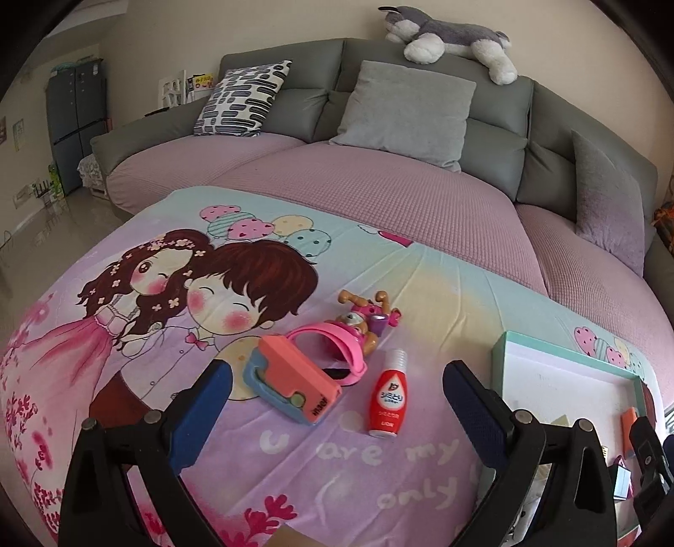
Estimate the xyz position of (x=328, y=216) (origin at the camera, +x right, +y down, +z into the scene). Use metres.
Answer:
(-0.011, -0.112, 0.385)

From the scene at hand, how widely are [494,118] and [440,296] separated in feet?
2.740

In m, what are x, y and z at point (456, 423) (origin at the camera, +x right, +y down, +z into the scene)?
(0.099, 0.110, 0.176)

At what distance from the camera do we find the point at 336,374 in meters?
0.187

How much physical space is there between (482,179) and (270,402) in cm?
86.6

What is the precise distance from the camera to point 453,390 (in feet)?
0.324

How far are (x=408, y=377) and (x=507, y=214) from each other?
0.541 m

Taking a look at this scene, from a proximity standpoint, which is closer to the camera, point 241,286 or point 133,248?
point 241,286

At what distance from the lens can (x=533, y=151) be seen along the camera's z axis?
61.3 centimetres

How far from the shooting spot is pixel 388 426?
0.530 ft

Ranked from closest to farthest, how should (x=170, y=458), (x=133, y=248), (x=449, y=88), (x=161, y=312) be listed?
(x=170, y=458) → (x=161, y=312) → (x=133, y=248) → (x=449, y=88)

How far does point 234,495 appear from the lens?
0.126 meters

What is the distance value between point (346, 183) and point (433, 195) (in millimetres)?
179

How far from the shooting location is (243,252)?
29.7 centimetres

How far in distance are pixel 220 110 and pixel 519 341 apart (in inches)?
45.86

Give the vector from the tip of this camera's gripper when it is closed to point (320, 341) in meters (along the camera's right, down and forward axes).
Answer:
(-0.013, 0.010, 0.091)

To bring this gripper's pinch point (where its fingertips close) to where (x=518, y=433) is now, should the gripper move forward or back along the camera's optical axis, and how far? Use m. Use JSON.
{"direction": "back", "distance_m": 0.074}

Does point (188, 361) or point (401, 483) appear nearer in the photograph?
point (401, 483)

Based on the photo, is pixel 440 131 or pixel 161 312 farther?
pixel 440 131

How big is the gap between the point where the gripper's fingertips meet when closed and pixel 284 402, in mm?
73

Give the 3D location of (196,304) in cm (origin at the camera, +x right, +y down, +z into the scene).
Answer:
(-14.3, 1.5, 24.0)

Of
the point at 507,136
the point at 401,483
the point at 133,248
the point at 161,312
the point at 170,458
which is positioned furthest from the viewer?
the point at 507,136

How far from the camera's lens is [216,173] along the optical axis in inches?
22.97

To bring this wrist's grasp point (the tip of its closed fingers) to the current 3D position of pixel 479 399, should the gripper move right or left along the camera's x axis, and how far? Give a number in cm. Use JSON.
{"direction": "right", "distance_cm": 5.2}

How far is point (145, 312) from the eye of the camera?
0.741 ft

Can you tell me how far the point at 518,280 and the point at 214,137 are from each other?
107.5 cm

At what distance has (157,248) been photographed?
29.0 cm
